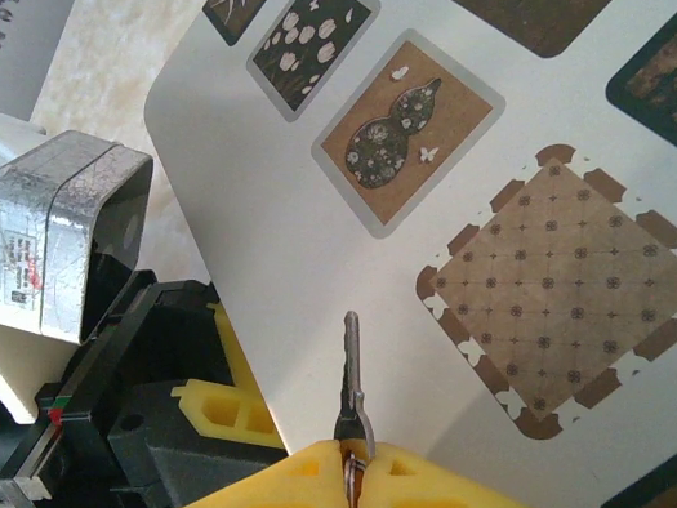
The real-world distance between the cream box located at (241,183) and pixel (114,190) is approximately 3.9 cm.
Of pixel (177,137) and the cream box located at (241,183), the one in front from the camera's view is the cream box located at (241,183).
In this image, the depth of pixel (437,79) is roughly 11.4 cm.
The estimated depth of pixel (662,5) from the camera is 8.8 cm.
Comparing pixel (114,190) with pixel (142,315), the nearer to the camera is pixel (114,190).
